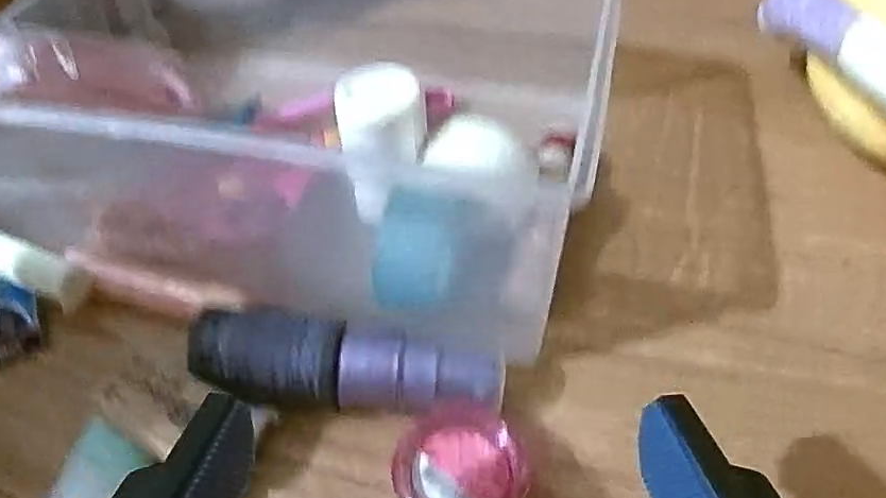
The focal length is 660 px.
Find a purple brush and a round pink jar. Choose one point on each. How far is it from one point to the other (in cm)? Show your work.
Purple brush: pixel (339, 366), depth ≈ 17.1 cm
Round pink jar: pixel (461, 473), depth ≈ 15.8 cm
Offset in the image plane ≈ 4.1 cm
Depth offset = 17.1 − 15.8 = 1.3 cm
Straight-line distance = √(offset in the image plane² + depth offset²) = √(4.1² + 1.3²) = 4.3 cm
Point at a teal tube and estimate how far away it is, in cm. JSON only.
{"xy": [89, 478], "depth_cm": 15.5}
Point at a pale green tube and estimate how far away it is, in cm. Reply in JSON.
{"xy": [10, 260], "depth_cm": 20.4}
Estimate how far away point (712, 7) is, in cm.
34.9
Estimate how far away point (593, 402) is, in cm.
18.3
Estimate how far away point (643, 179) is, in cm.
25.2
